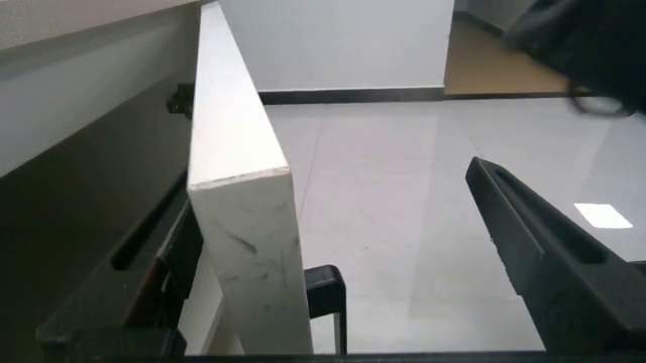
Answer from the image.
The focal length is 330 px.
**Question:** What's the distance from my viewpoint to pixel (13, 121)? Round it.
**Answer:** 7 inches or so.

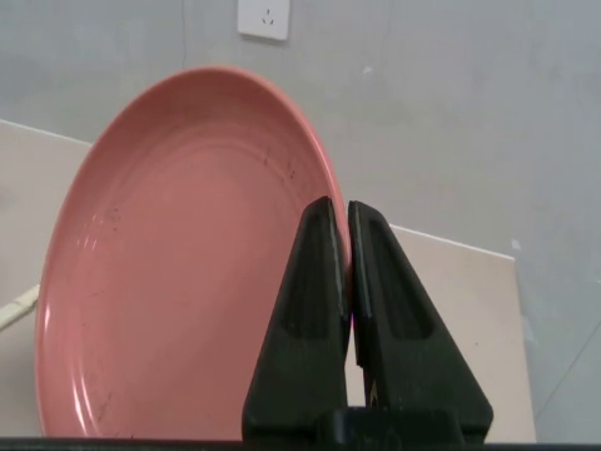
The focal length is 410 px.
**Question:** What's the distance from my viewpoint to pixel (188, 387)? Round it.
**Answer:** 7 inches or so.

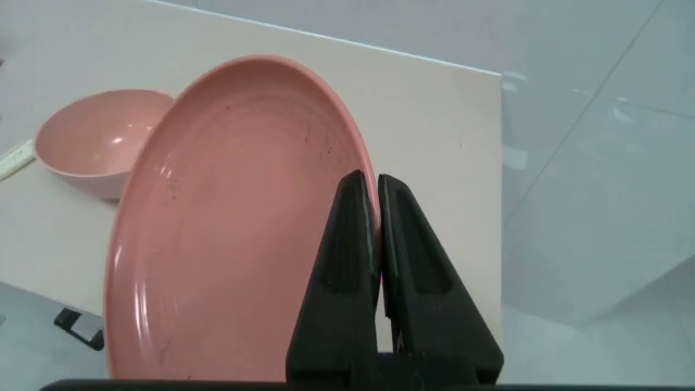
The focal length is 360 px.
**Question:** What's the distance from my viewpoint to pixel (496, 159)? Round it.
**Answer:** 21 inches or so.

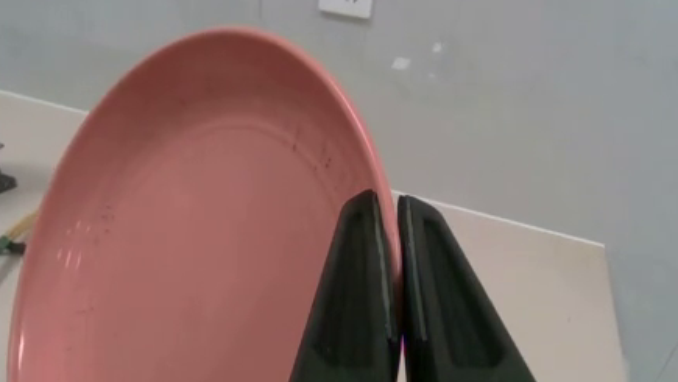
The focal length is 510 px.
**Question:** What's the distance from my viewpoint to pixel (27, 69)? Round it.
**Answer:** 43 inches or so.

